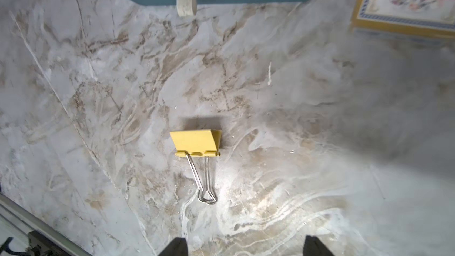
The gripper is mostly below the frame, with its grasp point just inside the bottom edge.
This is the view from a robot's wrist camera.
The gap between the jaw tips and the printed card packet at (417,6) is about 16 cm.
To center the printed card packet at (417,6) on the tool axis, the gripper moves 10 cm right and 11 cm up.
